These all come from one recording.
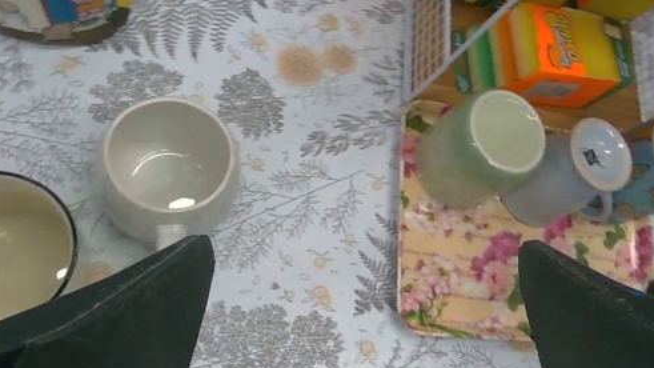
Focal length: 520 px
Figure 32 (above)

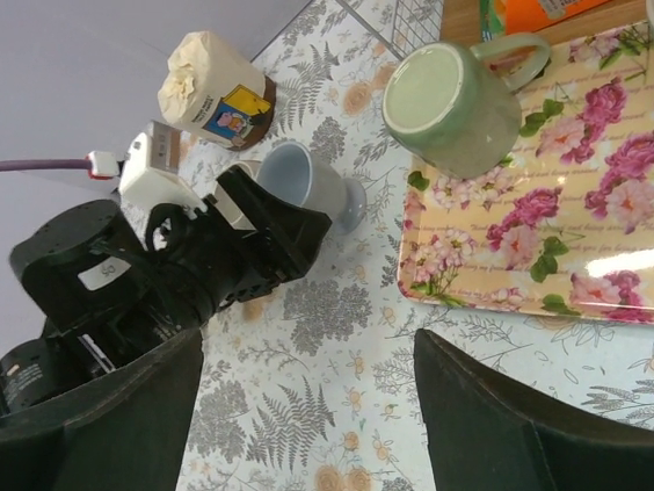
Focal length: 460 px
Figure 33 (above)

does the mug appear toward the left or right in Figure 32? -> left
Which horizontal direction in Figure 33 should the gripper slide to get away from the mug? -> left
